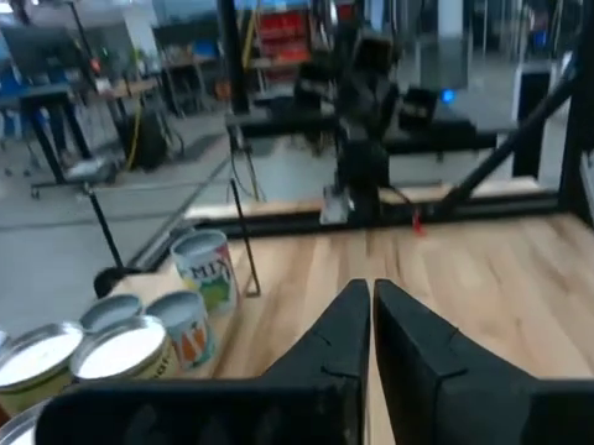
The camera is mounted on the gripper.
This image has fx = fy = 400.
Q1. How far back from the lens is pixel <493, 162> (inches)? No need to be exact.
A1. Looks like 26in.

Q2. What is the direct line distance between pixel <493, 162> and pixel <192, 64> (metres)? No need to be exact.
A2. My estimate is 5.09m.

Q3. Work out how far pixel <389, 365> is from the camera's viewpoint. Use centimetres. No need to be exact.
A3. Somewhere near 8cm.

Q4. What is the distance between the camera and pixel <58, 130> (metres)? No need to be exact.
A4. Approximately 4.44m.

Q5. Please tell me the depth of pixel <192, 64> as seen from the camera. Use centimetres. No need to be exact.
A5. The depth is 512cm.

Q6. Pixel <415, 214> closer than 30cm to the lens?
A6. no

